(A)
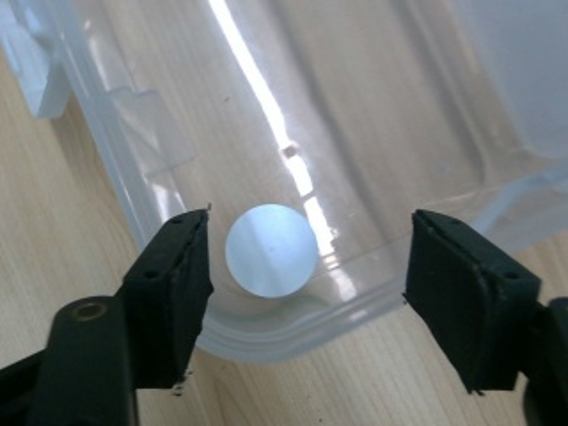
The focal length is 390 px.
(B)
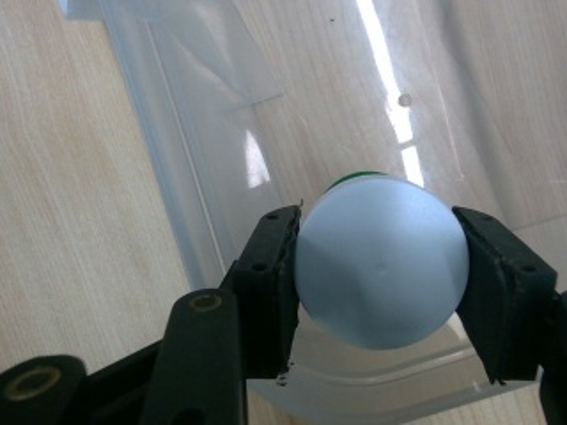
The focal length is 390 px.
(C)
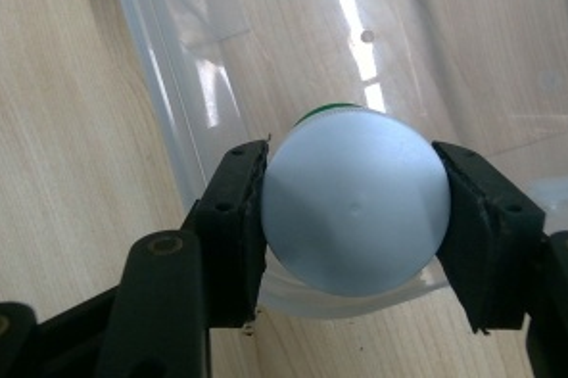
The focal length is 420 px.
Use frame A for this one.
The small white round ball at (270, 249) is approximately 3.9 cm in width.
